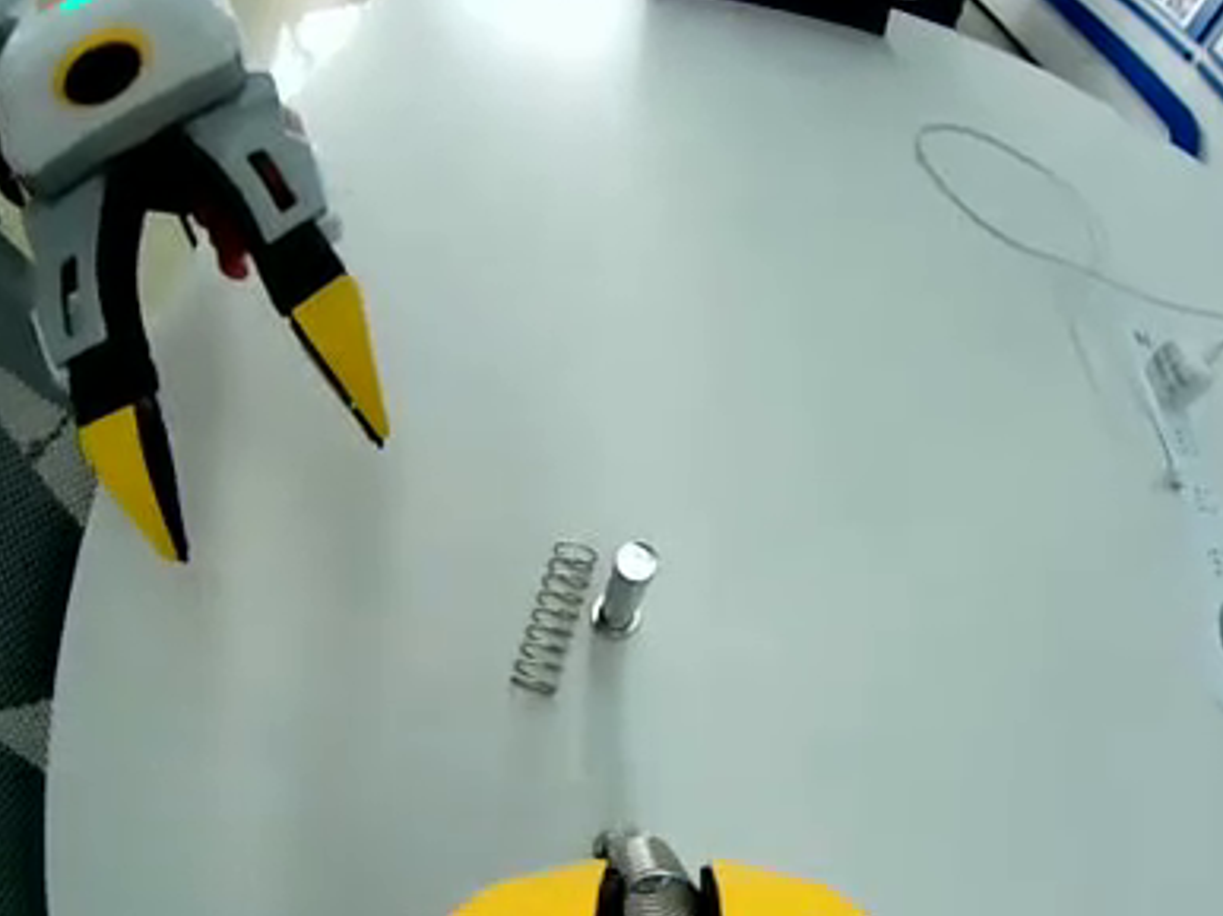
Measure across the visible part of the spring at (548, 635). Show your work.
Actual size ≈ 5.4 cm
Edge pixels: (531, 688), (579, 543)
Size in pixels = sqrt((579 - 531)^2 + (688 - 543)^2) = 153 px
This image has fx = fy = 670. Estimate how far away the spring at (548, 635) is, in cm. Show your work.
Depth = focal length * actual size / size in pixels = 670 * 5.4 / 153 = 23.6 cm
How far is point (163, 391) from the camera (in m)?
0.23
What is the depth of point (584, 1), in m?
0.41
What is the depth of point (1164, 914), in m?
0.22
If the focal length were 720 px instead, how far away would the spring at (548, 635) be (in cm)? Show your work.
Depth = focal length * actual size / size in pixels = 720 * 5.4 / 153 = 25.4 cm
